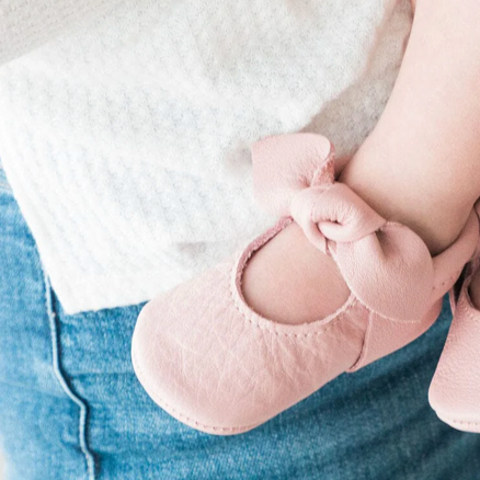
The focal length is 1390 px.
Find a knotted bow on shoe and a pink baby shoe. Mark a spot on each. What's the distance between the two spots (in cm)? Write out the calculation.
Knotted bow on shoe: at (345, 226), depth ≈ 44.9 cm
Pink baby shoe: at (270, 354), depth ≈ 45.8 cm
Gap across the image ≈ 4.9 cm
Depth gap = 45.8 - 44.9 = 0.9 cm
Distance = √(gap across the image² + depth gap²) = √(4.9² + 0.9²) = 5.0 cm
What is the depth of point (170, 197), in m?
0.492
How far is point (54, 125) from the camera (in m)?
0.474
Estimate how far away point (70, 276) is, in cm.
51.2
